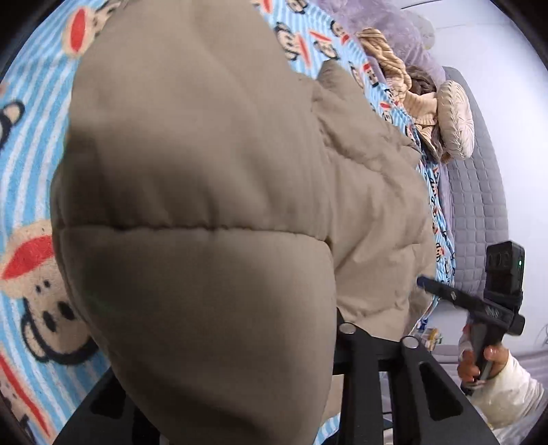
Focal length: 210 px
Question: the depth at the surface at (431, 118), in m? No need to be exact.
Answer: 0.57

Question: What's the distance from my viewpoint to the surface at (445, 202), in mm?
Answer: 713

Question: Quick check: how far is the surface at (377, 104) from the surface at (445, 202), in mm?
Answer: 629

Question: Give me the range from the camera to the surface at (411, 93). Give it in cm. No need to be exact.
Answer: 51

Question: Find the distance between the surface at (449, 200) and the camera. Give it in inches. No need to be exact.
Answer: 30

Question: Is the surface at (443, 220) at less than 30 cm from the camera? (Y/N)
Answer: N.

